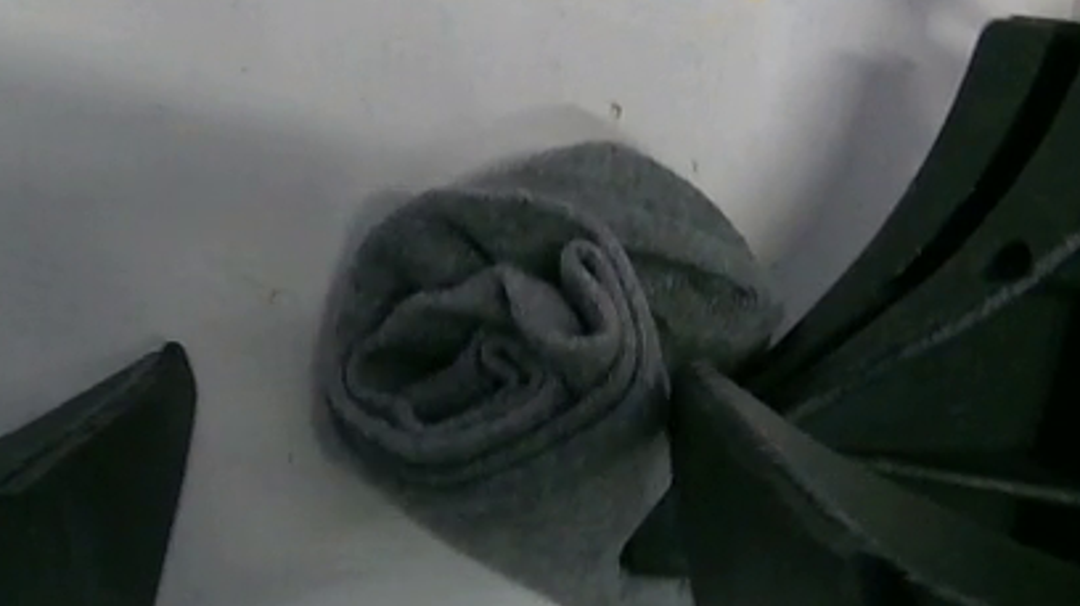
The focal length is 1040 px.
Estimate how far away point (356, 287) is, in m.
0.17
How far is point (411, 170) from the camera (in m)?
0.17
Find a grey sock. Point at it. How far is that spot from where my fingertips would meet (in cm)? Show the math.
Where the fingertips would meet: pixel (428, 381), depth ≈ 14.9 cm
Grey sock: pixel (512, 318), depth ≈ 15.5 cm
Forward = object depth − fingertip depth = 15.5 − 14.9 = 0.6 cm
Right of the fingertips ≈ 1.2 cm
Down from the fingertips ≈ -0.9 cm
Distance = √(forward² + right² + down²) = √(0.6² + 1.2² + (-0.9)²) = 1.6 cm
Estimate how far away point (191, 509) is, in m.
0.16
